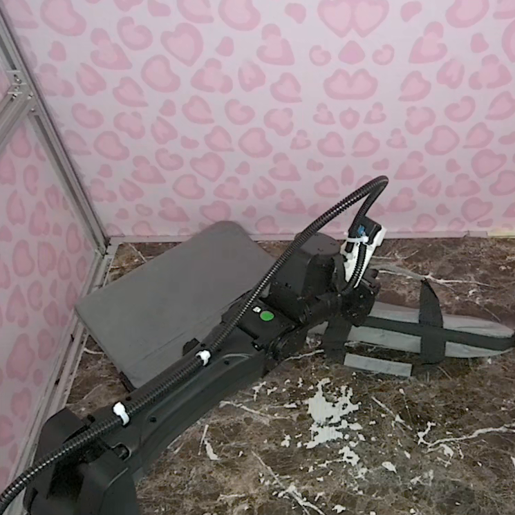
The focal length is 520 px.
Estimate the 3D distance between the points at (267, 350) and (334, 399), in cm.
43.9
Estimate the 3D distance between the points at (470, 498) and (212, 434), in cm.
45.6
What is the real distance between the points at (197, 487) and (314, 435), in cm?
21.5
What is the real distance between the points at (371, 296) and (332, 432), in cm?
35.0
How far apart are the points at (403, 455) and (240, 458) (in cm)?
28.5
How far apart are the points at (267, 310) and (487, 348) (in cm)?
35.8
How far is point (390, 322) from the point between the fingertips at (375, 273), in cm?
8.0
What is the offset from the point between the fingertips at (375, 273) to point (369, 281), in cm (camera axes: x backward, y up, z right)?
9.4, -1.3, -1.8
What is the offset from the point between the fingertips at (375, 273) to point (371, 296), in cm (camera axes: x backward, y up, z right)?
10.5, -3.3, -1.7
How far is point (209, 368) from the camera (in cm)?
52.3
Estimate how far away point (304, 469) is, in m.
0.889
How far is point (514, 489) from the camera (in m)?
0.865
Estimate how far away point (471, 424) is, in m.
0.936
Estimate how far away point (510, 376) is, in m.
0.989
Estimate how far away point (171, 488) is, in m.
0.870
